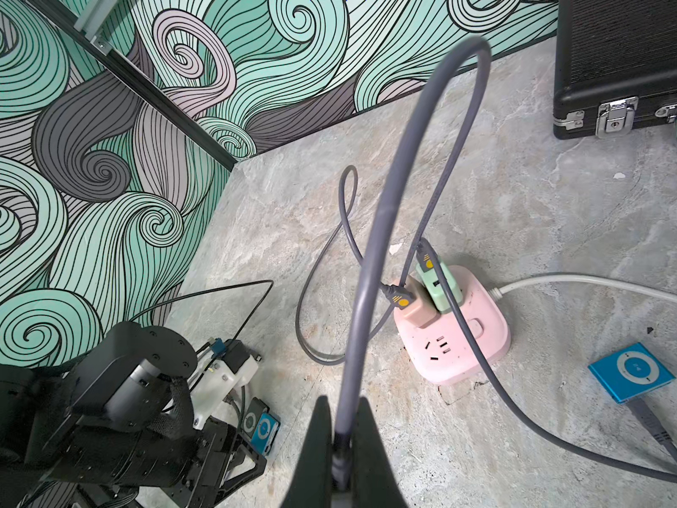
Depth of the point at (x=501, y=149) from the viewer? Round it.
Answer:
About 15 in
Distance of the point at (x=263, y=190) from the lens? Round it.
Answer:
About 27 in
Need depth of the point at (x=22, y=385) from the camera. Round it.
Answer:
About 9 in
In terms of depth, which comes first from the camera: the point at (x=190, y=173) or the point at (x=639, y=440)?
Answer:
The point at (x=639, y=440)
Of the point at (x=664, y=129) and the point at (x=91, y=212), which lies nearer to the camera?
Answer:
The point at (x=664, y=129)
